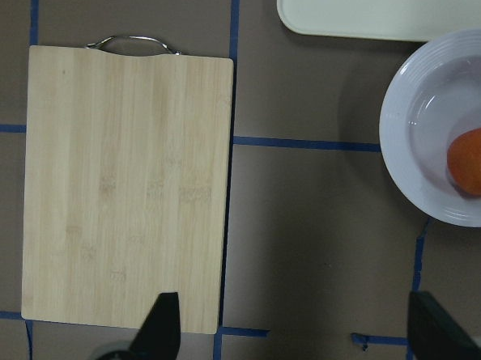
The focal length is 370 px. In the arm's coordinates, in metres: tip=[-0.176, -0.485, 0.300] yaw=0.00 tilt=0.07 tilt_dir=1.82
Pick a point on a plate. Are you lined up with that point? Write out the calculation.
Plate: pixel (456, 86)
Where the gripper would land: (276, 205)
Offset right in the picture ≈ 0.214 m
Offset up in the picture ≈ 0.142 m
Picture right, in the arm's axes = (cos(yaw), sin(yaw)) = (cos(0.00), sin(0.00)) = (1.000, 0.000)
Picture up, in the arm's axes = (-sin(yaw), cos(yaw)) = (0.000, 1.000)
Move = offset right × picture right + offset up × picture up = 0.214 × (1.000, 0.000) + 0.142 × (0.000, 1.000) = (0.214, 0.142) m
Goal = tip + move = (-0.176, -0.485) + (0.214, 0.142) = (0.038, -0.343) m
Distance to move = √(0.214² + 0.142²) = 0.257 m
Lined up (within 0.02 m)? 0.257 ≥ 0.02, so no
